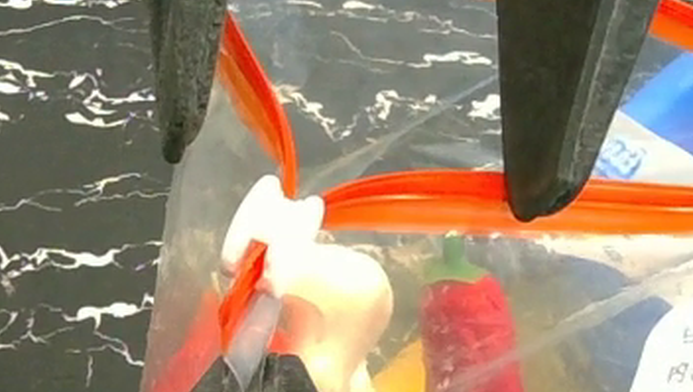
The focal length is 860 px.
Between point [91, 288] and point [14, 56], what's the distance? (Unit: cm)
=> 18.3
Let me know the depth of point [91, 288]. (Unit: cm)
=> 41.6
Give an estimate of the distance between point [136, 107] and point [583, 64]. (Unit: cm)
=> 41.8
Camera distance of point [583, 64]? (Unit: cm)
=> 12.9
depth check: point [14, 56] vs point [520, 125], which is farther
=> point [14, 56]
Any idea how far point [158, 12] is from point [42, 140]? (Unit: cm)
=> 38.3
